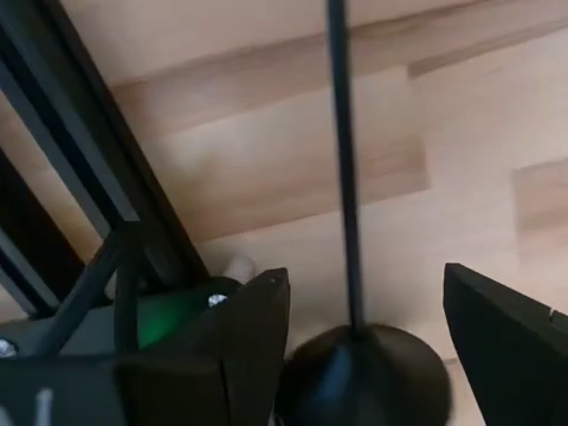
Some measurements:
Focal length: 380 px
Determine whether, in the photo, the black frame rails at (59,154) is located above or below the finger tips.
Above
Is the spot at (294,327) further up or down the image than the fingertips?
Down
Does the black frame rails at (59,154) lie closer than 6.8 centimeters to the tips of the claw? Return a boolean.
False
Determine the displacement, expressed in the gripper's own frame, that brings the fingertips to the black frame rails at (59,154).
10.4 centimeters left, then 3.1 centimeters up, then 3.2 centimeters forward
